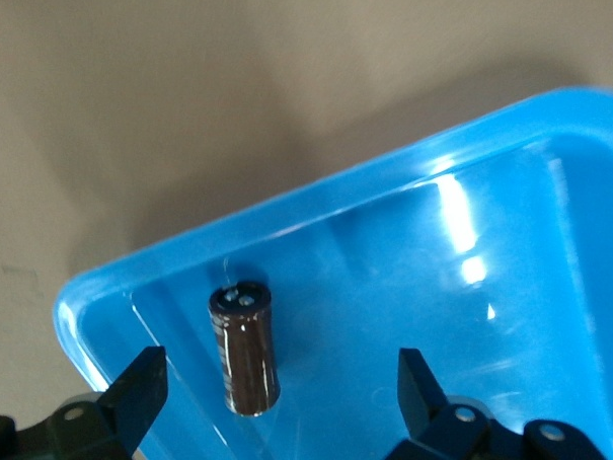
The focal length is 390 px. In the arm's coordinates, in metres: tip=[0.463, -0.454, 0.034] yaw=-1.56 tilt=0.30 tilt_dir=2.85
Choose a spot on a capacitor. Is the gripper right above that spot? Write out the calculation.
Capacitor: pixel (245, 350)
Where the gripper would land: (294, 313)
Offset right in the image ≈ -0.020 m
Offset up in the image ≈ -0.004 m
Image right, in the arm's axes = (cos(yaw), sin(yaw)) = (cos(-1.56), sin(-1.56)) = (0.011, -1.000)
Image up, in the arm's axes = (-sin(yaw), cos(yaw)) = (1.000, 0.011)
Move = offset right · image right + offset up · image up = -0.020 · (0.011, -1.000) + (-0.004) · (1.000, 0.011) = (-0.004, 0.020) m
Target = tip + move = (0.463, -0.454) + (-0.004, 0.020) = (0.459, -0.434) m
Length of the move = √((-0.004)² + 0.020²) = 0.02040 m
Lined up (within 0.02 m)? 0.02040 ≥ 0.02, so no
